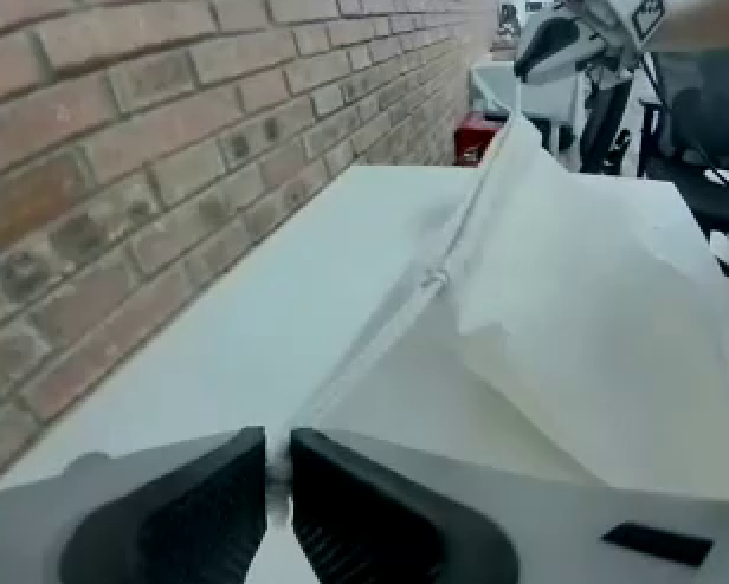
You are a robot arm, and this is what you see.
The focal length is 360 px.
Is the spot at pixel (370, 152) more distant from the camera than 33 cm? yes
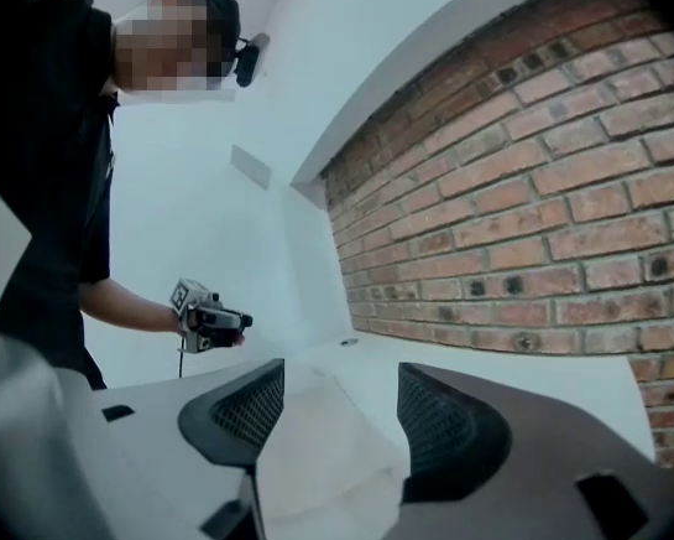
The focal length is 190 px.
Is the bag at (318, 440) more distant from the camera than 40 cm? no
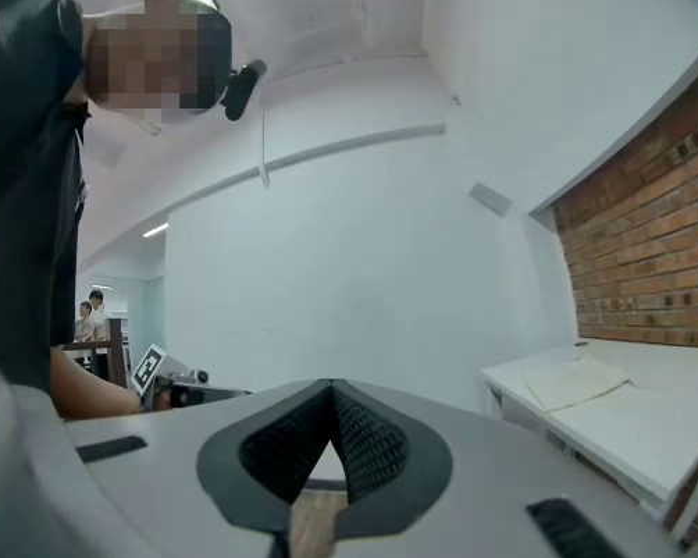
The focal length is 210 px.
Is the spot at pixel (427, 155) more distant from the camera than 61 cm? yes
